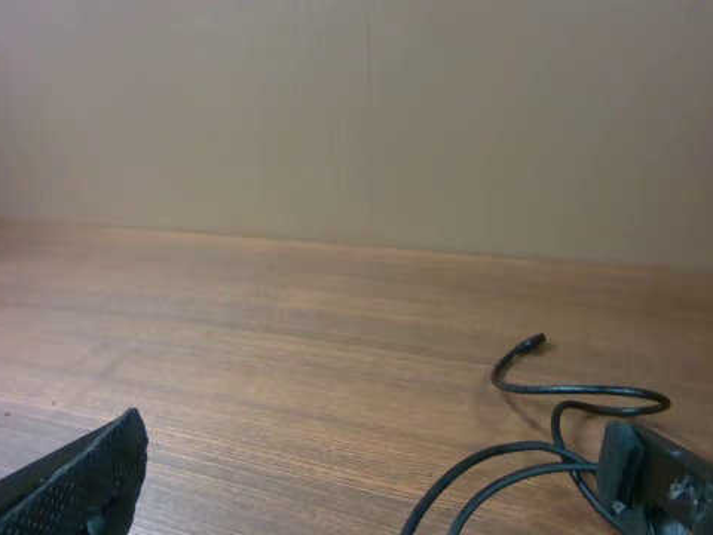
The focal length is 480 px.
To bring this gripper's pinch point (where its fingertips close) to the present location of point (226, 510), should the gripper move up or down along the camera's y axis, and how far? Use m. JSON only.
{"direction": "down", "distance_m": 0.117}

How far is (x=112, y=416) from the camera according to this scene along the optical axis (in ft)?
1.270

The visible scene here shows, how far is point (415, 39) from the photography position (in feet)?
1.800

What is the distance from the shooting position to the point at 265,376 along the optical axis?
1.384 ft

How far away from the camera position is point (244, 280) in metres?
0.598

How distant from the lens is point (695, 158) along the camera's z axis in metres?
0.507

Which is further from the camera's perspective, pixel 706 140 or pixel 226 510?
pixel 706 140

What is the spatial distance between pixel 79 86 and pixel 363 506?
0.714 metres

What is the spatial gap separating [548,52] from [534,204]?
0.173 meters

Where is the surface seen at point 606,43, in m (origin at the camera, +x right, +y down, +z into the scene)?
(0.265, -0.236, 0.492)

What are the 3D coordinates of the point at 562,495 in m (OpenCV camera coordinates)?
(0.129, 0.143, 0.295)

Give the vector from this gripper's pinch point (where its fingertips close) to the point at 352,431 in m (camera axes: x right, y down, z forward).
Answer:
(-0.007, 0.087, 0.261)

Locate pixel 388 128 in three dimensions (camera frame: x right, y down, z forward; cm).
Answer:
(4.1, -17.4, 60.2)

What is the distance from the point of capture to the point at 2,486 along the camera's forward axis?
0.067 metres

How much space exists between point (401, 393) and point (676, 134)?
1.360 ft

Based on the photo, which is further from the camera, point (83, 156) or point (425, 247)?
point (83, 156)

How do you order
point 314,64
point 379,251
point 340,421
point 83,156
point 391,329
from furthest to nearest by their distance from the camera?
point 83,156 → point 379,251 → point 314,64 → point 391,329 → point 340,421

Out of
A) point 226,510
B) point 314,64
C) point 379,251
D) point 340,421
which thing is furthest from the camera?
point 379,251

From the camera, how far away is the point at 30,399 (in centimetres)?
41.5

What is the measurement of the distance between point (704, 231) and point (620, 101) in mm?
183

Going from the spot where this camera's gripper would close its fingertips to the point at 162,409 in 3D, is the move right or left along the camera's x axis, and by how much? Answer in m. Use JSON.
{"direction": "left", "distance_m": 0.159}

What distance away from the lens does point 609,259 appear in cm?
58.4

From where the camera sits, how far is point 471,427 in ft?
1.158

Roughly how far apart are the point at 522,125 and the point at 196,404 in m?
0.453

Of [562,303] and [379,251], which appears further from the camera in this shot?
[379,251]

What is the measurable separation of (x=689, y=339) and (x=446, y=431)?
0.865 feet

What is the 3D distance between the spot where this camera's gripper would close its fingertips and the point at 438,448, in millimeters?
265
